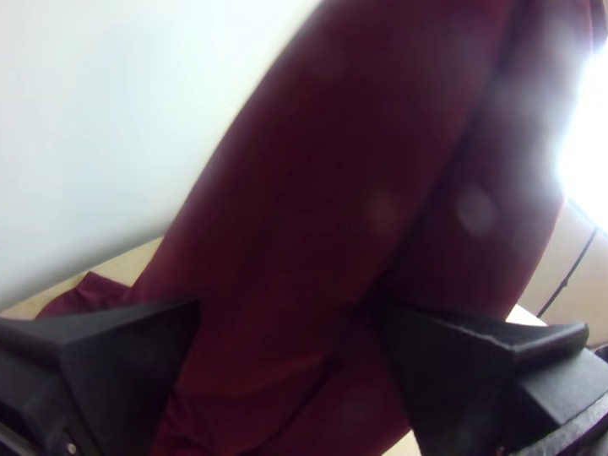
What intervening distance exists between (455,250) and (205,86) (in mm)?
511

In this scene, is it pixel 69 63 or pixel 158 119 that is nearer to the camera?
pixel 69 63

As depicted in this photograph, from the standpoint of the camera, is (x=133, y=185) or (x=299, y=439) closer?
(x=299, y=439)

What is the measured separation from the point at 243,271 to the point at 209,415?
2.92 inches

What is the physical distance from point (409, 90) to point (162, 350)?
0.11 metres

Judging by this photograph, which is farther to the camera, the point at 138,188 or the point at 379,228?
the point at 138,188

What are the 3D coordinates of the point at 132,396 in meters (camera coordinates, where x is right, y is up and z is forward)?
(-0.044, -0.044, 0.057)

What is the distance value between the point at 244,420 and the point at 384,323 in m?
0.08

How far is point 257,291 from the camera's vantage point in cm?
10.3

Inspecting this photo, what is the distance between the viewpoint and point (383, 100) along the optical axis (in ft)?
0.27

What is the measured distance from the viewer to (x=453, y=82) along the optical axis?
7.8 cm

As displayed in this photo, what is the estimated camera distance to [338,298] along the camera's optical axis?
103 mm

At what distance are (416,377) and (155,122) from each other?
19.35 inches

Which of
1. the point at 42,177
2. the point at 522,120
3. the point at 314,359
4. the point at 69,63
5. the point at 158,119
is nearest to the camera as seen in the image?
the point at 522,120

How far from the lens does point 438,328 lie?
0.07 m

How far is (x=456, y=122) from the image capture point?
82 mm

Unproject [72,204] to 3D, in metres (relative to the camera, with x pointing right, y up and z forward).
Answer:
(-0.355, 0.038, 0.344)

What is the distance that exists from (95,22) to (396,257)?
0.43 meters

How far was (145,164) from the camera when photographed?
1.442ft

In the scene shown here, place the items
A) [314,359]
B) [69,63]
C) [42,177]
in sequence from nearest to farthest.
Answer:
[314,359] → [69,63] → [42,177]

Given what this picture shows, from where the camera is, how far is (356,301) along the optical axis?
0.10 metres

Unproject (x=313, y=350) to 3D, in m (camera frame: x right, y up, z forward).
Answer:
(0.004, -0.046, 0.102)

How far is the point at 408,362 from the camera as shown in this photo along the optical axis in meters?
0.08
